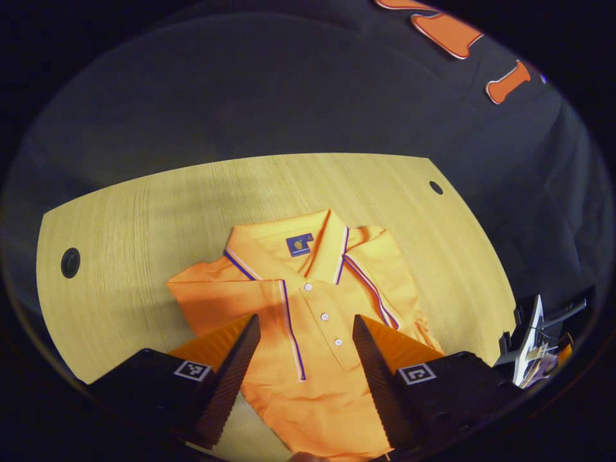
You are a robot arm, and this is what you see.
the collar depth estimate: 262 millimetres
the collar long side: 176 millimetres
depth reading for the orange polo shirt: 277 millimetres
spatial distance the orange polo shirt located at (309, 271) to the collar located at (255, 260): 76 millimetres
